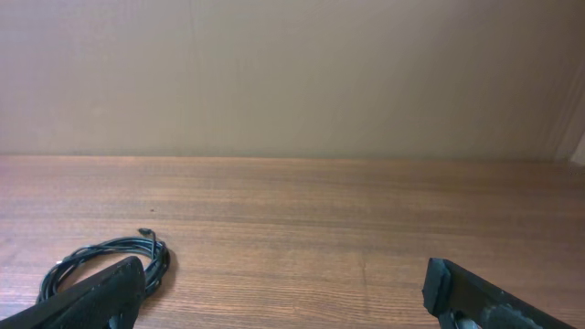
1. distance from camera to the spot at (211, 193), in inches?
approximately 20 in
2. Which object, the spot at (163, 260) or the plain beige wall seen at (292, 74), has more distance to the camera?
the plain beige wall seen at (292, 74)
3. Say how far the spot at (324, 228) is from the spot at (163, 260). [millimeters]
approximately 211 mm
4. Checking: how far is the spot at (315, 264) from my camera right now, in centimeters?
approximately 36 cm
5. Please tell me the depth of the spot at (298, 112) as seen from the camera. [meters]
approximately 0.61 m
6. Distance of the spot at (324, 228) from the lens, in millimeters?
approximately 417 mm
